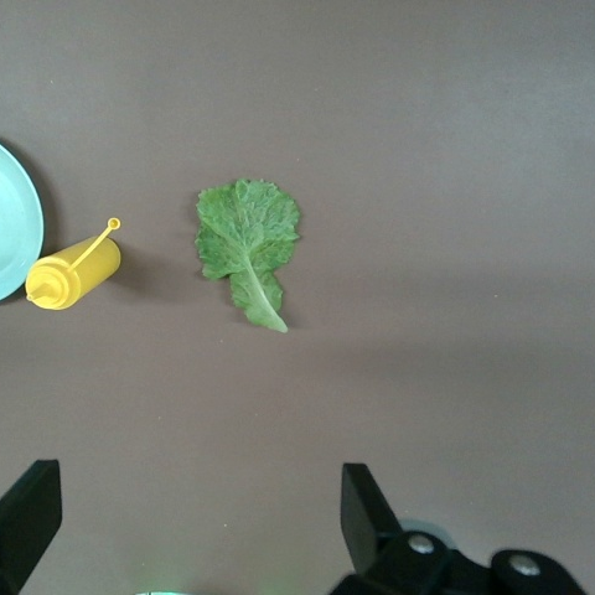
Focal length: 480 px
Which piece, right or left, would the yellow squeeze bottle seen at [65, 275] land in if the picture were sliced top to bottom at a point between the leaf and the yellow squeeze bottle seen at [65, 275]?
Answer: Left.
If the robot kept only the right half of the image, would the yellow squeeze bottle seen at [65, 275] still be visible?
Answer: No.
